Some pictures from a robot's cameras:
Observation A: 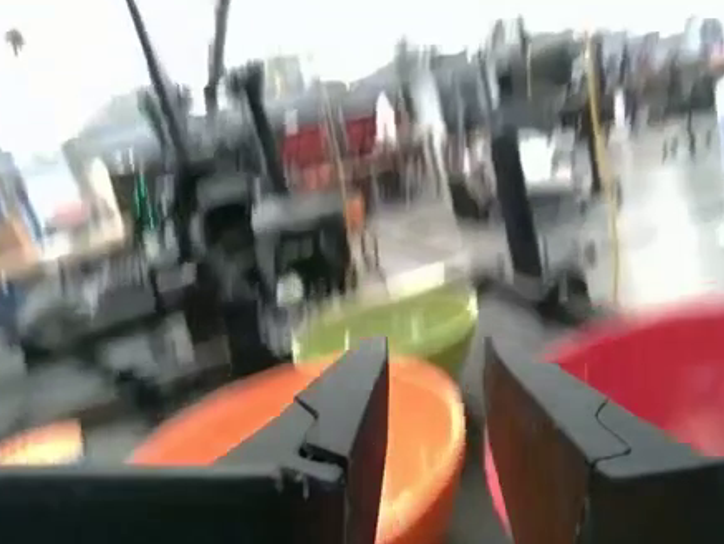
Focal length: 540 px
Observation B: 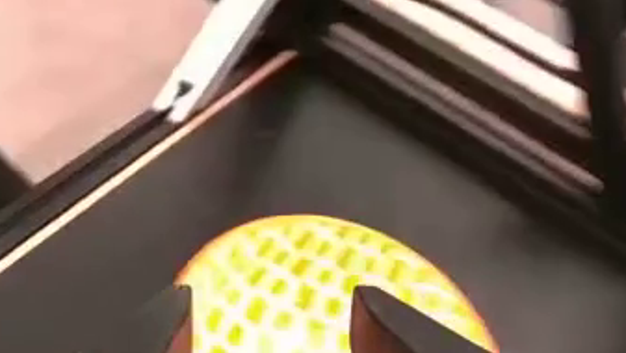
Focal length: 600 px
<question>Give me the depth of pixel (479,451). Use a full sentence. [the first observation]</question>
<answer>The image puts pixel (479,451) at a depth of 36.3 centimetres.</answer>
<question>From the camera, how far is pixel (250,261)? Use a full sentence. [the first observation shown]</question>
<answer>Seen from the camera, pixel (250,261) lies at a depth of 57.4 centimetres.</answer>
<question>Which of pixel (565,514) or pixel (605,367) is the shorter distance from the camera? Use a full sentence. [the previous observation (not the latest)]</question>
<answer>Measured from the camera, the closer of pixel (565,514) and pixel (605,367) is pixel (565,514).</answer>
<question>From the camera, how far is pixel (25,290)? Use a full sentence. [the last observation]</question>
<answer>The range from the camera to pixel (25,290) is 24.9 centimetres.</answer>
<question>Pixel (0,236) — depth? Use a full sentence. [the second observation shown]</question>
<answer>The range from the camera to pixel (0,236) is 26.4 centimetres.</answer>
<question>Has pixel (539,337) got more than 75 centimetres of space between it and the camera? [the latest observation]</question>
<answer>Nope</answer>
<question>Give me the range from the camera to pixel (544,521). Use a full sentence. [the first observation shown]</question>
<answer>Pixel (544,521) sits 7.3 centimetres from the camera.</answer>
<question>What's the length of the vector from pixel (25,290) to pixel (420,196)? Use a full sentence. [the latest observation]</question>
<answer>In the real scene, pixel (25,290) and pixel (420,196) are separated by 23.6 centimetres, point to point.</answer>
